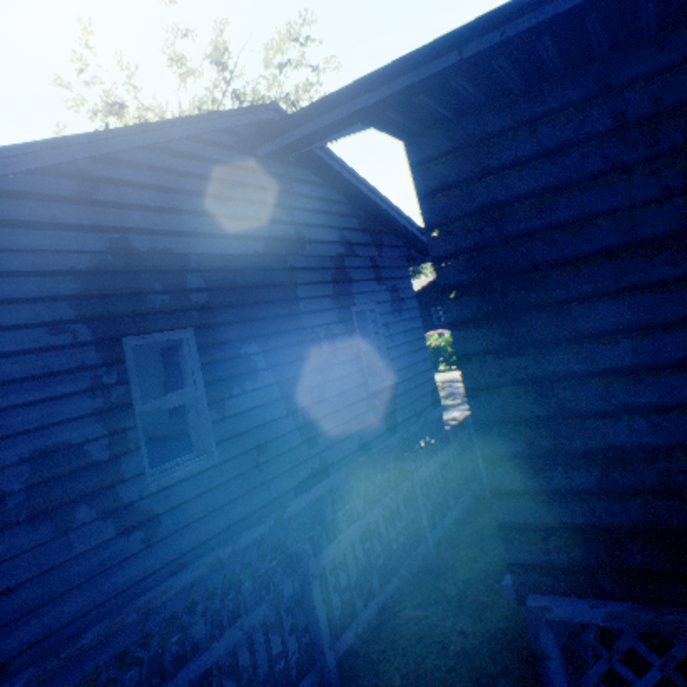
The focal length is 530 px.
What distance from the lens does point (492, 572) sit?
6984 mm

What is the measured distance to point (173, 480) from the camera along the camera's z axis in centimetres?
577

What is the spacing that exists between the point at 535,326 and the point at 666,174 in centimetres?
121

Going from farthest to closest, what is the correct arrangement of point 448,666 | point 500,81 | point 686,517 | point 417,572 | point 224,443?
point 417,572, point 224,443, point 448,666, point 686,517, point 500,81

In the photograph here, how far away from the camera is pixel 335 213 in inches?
392

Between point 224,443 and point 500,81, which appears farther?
point 224,443

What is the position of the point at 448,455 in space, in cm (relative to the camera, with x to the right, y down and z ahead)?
(156, 166, 874)

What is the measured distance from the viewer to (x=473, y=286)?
4041 millimetres

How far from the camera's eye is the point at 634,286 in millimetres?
3565

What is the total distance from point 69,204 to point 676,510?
5.59 metres

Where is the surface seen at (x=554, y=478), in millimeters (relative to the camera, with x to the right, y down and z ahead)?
(1407, 890, 3979)

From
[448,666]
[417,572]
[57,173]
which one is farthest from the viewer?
[417,572]

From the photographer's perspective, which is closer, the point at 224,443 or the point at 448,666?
the point at 448,666

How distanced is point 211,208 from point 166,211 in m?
0.85

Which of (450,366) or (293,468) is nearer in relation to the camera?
(293,468)

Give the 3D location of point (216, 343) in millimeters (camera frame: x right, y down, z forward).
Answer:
(-1626, -21, 6674)

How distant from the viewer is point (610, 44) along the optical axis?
324 cm

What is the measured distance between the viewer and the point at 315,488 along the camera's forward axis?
7814mm

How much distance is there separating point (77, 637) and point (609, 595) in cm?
414

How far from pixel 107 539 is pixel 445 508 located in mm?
4868

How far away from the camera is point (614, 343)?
3.67 meters

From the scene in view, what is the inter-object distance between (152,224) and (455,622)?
5.42m

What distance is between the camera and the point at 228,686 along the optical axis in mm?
4290
